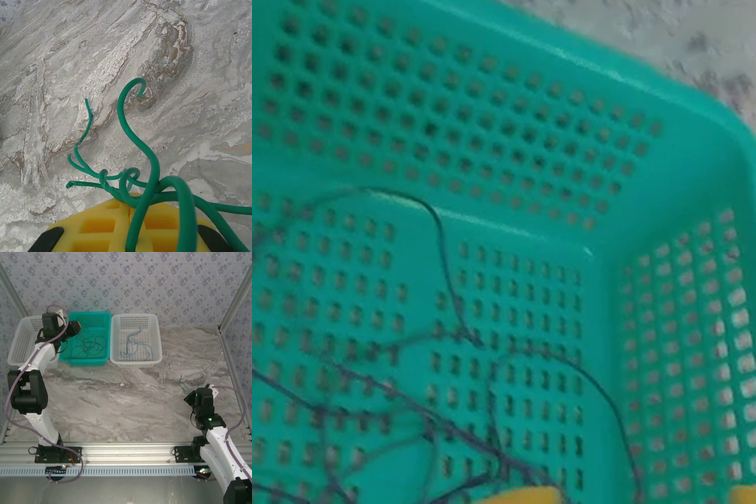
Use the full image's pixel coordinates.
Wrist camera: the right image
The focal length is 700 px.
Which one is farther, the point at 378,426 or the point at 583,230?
the point at 583,230

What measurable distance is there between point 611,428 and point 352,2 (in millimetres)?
217

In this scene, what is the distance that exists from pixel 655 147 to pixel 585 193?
0.144 ft

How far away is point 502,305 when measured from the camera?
13.54 inches

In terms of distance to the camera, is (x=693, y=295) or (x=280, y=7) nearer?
(x=280, y=7)

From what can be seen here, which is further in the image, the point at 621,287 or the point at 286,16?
the point at 621,287

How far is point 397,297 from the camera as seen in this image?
32.6cm

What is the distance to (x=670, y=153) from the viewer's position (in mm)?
330

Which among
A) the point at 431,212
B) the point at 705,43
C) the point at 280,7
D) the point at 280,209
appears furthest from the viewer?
the point at 431,212

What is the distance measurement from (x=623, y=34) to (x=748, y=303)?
0.426 ft

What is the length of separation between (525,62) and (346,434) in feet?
0.55

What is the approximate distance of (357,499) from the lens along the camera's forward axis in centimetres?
27.9

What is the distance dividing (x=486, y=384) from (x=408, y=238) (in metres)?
0.08

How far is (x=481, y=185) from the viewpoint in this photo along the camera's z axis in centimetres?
34.6

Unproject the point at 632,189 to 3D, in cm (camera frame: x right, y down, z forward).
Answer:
(6.6, -3.2, 34.9)

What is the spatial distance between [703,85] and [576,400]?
0.538ft

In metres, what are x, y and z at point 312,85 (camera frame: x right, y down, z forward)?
(-0.077, -0.068, 0.304)

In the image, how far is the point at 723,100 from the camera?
331mm

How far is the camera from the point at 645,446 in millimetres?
312

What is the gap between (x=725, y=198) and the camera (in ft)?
1.04

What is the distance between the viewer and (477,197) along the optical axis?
1.152 ft

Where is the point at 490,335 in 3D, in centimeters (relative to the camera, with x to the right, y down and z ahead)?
(-0.6, 3.9, 33.4)

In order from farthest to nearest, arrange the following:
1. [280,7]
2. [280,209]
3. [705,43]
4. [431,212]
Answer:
1. [431,212]
2. [280,209]
3. [705,43]
4. [280,7]
